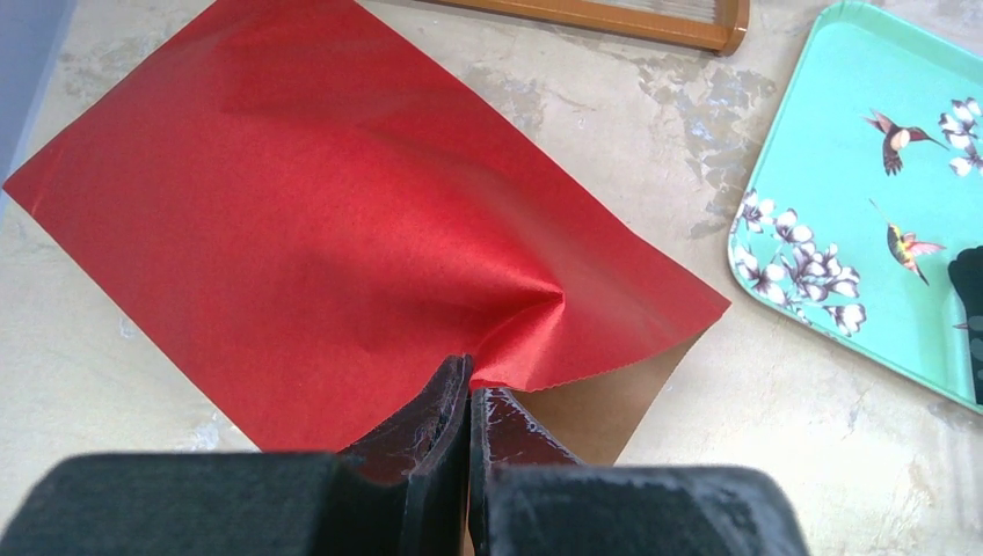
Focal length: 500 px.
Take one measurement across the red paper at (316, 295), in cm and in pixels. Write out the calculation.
True size ≈ 27.6 cm
Edge pixels: (213, 401), (496, 114)
Size in pixels = sqrt((496 - 213)^2 + (401 - 114)^2) = 403 px
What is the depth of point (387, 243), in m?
0.26
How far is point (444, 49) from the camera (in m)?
0.43
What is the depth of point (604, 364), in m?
0.22
